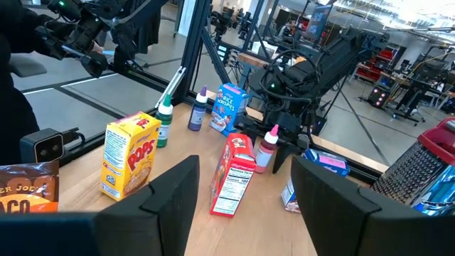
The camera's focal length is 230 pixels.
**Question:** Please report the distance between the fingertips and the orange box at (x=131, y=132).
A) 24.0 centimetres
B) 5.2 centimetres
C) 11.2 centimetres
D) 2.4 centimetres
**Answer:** A) 24.0 centimetres

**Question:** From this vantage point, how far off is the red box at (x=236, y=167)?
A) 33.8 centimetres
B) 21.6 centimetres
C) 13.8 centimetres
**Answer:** A) 33.8 centimetres

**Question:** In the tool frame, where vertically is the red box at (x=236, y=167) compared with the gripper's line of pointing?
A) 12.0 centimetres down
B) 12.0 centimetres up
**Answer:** A) 12.0 centimetres down

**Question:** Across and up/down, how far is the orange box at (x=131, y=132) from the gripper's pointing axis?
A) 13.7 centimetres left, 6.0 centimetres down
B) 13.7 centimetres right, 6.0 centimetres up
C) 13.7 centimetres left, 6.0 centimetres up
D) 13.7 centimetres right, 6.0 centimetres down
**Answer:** A) 13.7 centimetres left, 6.0 centimetres down

